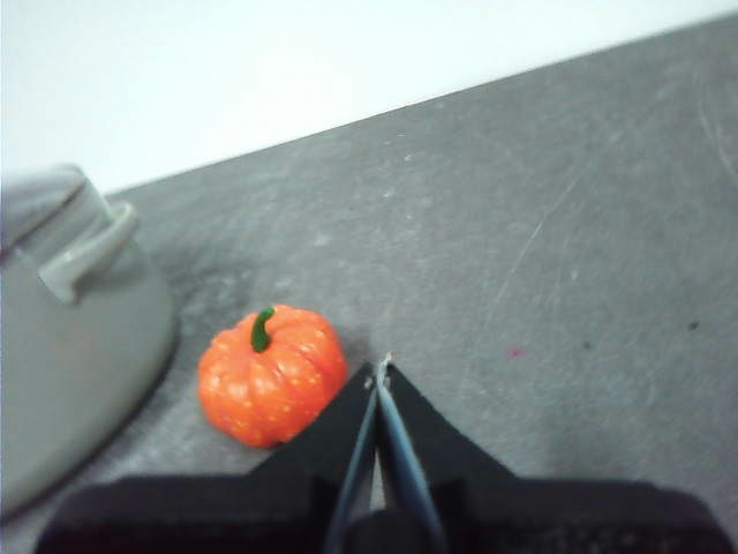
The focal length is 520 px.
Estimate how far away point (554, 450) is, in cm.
23.6
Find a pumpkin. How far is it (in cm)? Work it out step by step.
Pixel: (271, 376)
Opposite edges: (205, 417), (336, 334)
Size in the image = sqrt((336 - 205)^2 + (417 - 334)^2) = 155 px
True size: about 8.2 cm
Distance = focal length * true size / size in the image = 520 * 8.2 / 155 = 27.5 cm
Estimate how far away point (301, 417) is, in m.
0.268
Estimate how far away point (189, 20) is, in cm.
69.9
